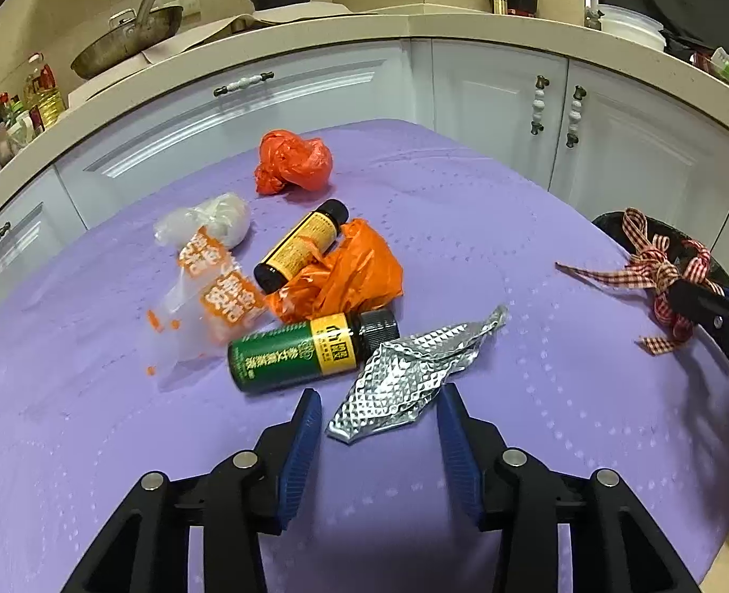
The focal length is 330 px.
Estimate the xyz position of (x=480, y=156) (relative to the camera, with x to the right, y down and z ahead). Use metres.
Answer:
(0.110, -0.138, 0.283)

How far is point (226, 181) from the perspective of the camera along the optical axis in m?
0.302

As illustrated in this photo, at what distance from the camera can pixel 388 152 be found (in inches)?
11.51

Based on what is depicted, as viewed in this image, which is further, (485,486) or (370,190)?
(370,190)

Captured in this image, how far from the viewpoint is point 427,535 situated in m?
0.087

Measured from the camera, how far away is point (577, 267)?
0.538ft

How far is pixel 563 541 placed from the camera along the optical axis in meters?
0.074

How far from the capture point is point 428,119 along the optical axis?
2.403 ft

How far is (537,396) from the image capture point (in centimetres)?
11.7

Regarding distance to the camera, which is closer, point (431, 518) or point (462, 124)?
point (431, 518)

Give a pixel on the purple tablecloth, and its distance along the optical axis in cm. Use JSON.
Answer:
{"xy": [559, 362], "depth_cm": 12.5}

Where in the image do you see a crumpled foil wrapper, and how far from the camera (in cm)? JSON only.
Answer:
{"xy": [410, 370], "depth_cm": 12.1}

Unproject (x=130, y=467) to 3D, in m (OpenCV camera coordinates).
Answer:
(-0.112, 0.077, 0.108)

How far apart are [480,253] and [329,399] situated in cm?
11.4

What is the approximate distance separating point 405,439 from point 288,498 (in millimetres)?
56

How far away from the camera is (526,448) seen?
0.338ft

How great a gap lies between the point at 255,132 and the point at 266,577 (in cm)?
67.9

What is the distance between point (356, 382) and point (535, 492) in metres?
0.077

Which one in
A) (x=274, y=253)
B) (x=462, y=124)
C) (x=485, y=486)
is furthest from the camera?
(x=462, y=124)
